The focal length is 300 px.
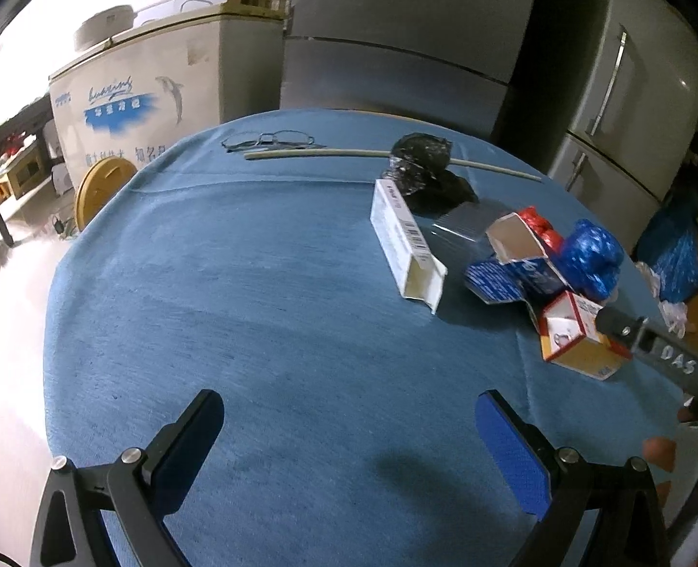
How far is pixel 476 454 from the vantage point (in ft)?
0.478

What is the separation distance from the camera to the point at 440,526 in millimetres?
115

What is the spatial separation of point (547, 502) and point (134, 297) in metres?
0.262

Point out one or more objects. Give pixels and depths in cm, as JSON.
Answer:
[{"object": "thin white rod", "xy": [348, 153], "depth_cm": 40.1}, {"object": "long white box", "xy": [404, 238], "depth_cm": 20.7}, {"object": "black bag", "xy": [421, 162], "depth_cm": 29.5}, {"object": "round blue table", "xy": [261, 324], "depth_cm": 19.0}, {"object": "chest freezer", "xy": [131, 106], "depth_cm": 78.9}]

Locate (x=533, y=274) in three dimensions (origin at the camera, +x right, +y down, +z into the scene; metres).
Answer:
(0.145, -0.010, 0.202)

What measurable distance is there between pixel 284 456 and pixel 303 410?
1.15 inches

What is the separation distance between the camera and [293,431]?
0.478ft

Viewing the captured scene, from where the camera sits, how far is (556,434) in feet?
0.511

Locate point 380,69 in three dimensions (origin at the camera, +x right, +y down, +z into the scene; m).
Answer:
(0.082, -0.560, 0.623)

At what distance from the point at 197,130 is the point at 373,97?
64.3 cm

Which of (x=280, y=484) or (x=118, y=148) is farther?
(x=118, y=148)

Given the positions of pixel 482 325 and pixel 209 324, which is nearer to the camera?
pixel 209 324

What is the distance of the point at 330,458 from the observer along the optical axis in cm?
13.8

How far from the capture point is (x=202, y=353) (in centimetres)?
16.8

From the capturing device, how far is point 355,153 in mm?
404

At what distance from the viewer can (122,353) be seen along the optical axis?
6.11 inches

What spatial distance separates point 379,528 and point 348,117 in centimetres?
65.3

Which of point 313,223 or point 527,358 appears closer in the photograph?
point 527,358
